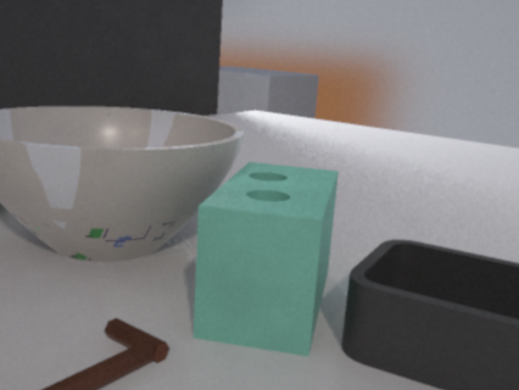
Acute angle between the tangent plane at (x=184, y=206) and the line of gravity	34 degrees
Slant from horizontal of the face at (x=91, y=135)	66 degrees
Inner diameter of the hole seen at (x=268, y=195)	2 centimetres
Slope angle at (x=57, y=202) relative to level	60 degrees
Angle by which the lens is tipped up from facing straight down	75 degrees
